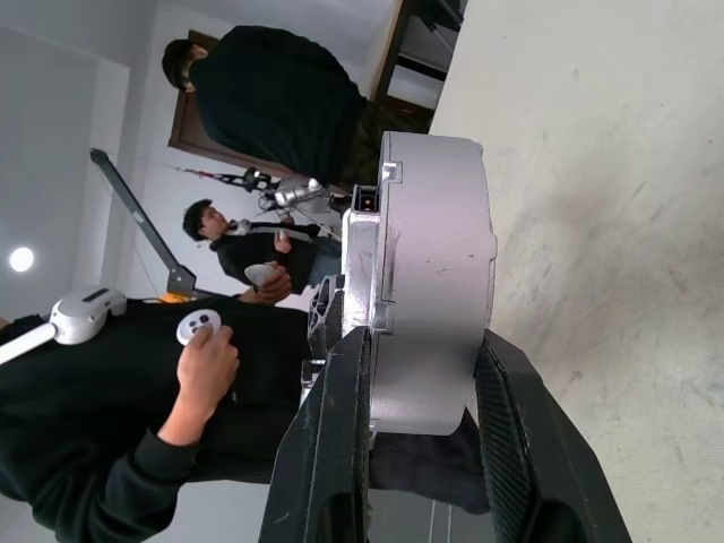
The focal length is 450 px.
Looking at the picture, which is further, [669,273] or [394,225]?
[669,273]

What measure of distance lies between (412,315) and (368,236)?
21 mm

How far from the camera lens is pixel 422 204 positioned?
95 millimetres

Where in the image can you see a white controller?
(197, 324)

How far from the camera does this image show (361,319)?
10.3cm

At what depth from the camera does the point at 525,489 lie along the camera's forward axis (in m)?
0.065

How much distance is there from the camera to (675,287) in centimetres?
16.9

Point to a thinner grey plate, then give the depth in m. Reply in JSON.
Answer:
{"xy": [364, 259], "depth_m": 0.102}

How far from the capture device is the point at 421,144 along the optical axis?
0.111 metres

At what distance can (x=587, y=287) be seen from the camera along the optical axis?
0.215 metres

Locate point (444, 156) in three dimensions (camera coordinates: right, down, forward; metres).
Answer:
(0.020, -0.027, 0.106)

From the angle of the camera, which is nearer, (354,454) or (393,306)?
(354,454)

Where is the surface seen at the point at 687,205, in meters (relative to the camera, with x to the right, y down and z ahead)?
(0.127, -0.024, 0.172)

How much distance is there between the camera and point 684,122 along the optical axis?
0.597 ft

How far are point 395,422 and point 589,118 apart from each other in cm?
22.0

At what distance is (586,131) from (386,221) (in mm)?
203

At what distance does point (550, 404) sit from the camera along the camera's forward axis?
74 mm

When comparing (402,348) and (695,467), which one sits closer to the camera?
(402,348)

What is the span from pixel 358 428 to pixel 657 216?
6.88 inches
